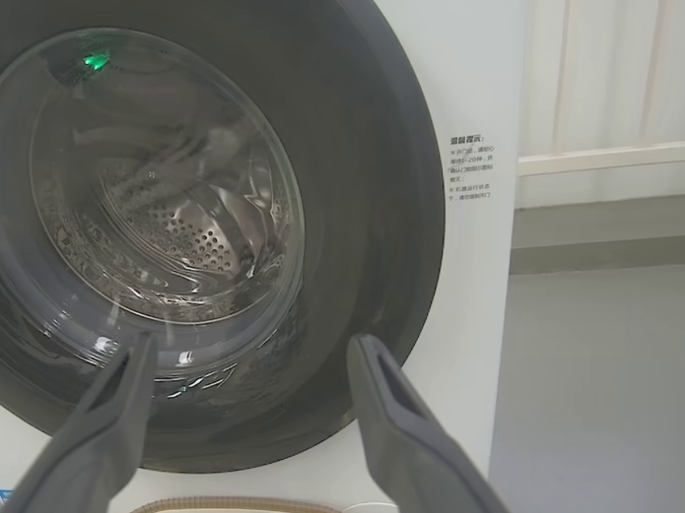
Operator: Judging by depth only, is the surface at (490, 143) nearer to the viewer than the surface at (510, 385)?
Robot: yes
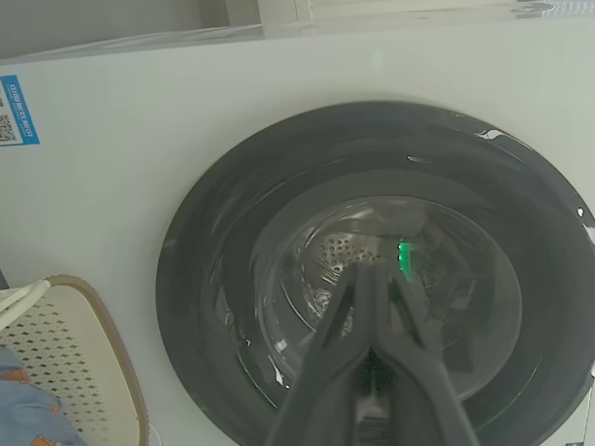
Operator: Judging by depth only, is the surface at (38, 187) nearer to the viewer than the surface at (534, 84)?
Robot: no
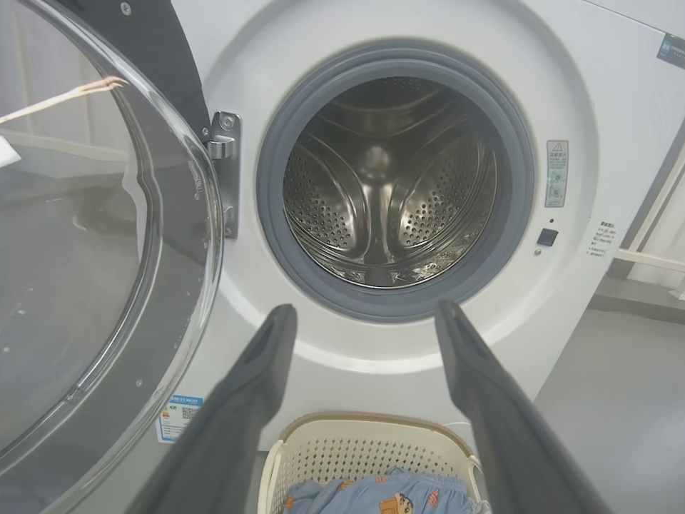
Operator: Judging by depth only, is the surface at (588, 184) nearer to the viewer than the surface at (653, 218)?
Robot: yes
